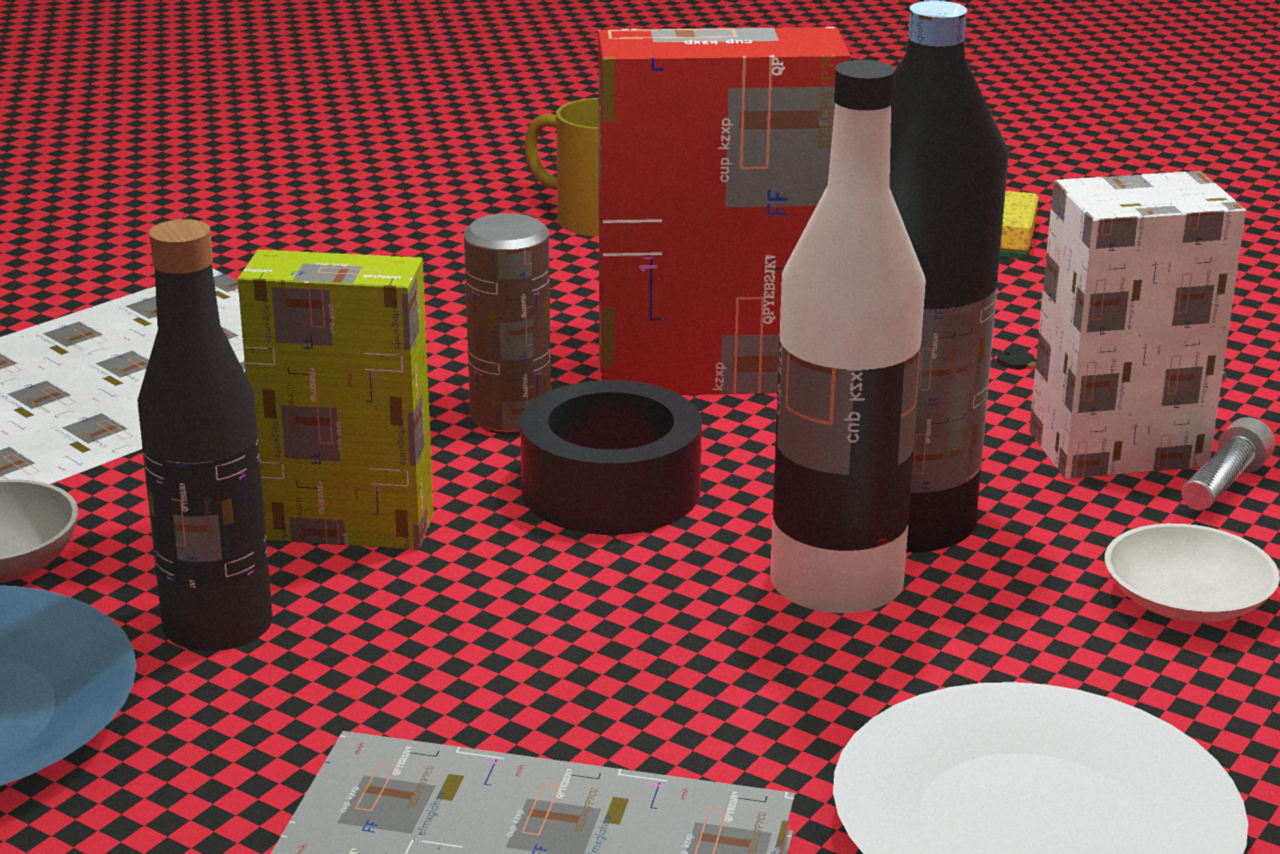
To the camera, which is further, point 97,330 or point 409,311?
point 97,330

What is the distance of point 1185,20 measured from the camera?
7.279ft

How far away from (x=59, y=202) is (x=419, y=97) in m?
0.37

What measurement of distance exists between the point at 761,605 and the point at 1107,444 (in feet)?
0.88

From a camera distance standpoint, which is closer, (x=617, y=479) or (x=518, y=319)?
(x=617, y=479)

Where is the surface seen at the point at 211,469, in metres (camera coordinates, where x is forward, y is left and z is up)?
(1.127, 0.221, -0.022)

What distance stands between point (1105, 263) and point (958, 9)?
203 mm

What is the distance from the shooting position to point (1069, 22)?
221.0cm

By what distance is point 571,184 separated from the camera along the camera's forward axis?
1.69m

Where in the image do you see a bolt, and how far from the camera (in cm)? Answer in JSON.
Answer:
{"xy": [1230, 461], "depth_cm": 132.6}

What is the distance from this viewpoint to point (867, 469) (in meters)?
1.17

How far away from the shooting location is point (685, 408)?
1330 millimetres

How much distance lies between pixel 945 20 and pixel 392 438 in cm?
38.3

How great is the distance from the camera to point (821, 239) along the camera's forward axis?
44.66 inches

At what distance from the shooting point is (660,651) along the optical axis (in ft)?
3.87

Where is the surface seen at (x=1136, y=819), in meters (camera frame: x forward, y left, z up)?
(1.044, -0.237, -0.187)

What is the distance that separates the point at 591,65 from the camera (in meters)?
2.08
